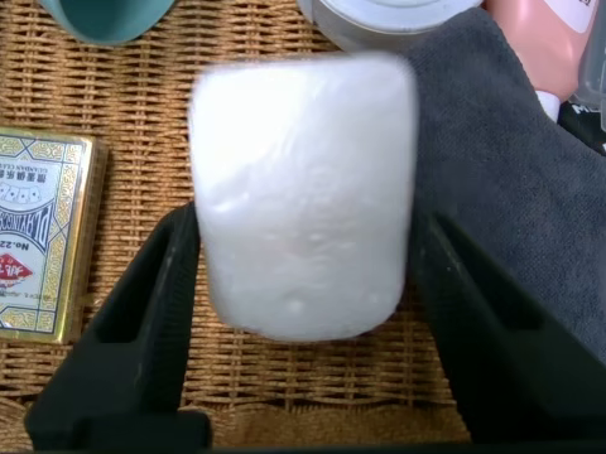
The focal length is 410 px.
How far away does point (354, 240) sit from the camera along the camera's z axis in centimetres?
10.4

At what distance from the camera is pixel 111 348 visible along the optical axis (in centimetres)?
7.3

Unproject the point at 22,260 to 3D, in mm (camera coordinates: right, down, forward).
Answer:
(-127, 15, 173)

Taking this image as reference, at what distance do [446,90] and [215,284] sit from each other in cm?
11.6

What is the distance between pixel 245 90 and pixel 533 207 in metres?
0.127

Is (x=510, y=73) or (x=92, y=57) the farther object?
(x=92, y=57)

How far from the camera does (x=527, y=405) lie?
0.070 meters

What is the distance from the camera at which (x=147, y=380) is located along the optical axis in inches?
2.71

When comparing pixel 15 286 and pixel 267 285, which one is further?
pixel 15 286

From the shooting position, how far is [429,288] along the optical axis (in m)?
0.107

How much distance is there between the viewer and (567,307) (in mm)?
161

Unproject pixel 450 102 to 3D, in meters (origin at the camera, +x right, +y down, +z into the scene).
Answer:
(0.056, -0.048, 0.161)

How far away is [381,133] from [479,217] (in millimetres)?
88

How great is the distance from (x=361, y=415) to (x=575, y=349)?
14.2 centimetres

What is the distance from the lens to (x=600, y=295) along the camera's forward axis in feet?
0.531

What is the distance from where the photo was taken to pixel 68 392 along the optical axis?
6.5cm

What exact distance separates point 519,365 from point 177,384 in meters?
0.067

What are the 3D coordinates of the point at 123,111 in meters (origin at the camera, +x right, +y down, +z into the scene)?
(-0.094, -0.061, 0.206)

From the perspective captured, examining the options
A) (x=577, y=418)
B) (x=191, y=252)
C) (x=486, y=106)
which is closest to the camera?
(x=577, y=418)

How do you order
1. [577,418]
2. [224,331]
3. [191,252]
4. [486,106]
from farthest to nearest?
1. [224,331]
2. [486,106]
3. [191,252]
4. [577,418]

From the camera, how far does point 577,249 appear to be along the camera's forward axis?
0.168m

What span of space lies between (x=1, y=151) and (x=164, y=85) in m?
0.085

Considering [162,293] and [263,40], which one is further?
[263,40]
